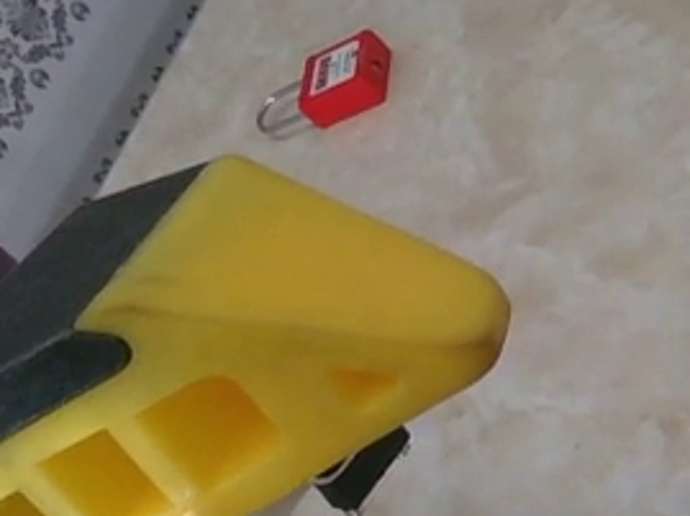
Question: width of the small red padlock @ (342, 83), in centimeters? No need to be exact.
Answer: Best guess: 4 cm.

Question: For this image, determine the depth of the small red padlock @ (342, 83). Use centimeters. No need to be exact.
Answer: Somewhere near 53 cm.

